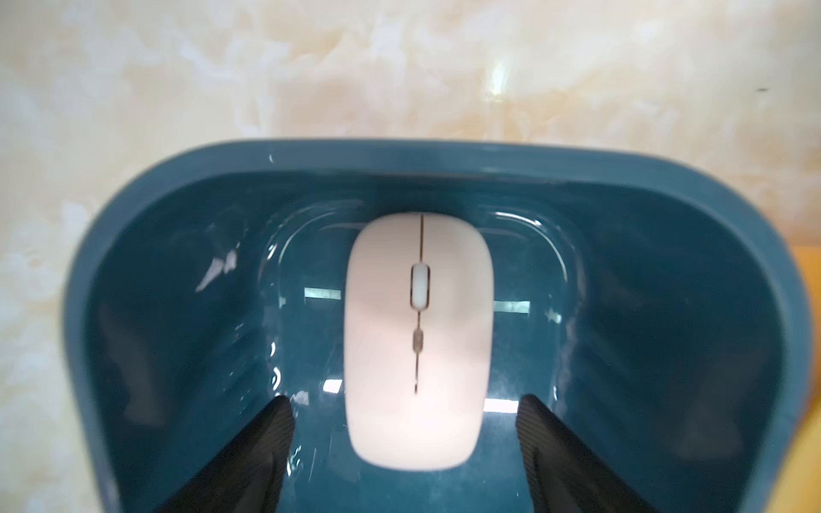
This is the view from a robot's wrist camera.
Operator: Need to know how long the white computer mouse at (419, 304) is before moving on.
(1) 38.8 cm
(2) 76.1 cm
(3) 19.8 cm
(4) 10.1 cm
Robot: (4) 10.1 cm
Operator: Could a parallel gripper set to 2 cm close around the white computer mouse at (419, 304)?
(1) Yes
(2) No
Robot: (2) No
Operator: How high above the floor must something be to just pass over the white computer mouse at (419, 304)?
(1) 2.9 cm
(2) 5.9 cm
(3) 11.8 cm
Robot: (1) 2.9 cm
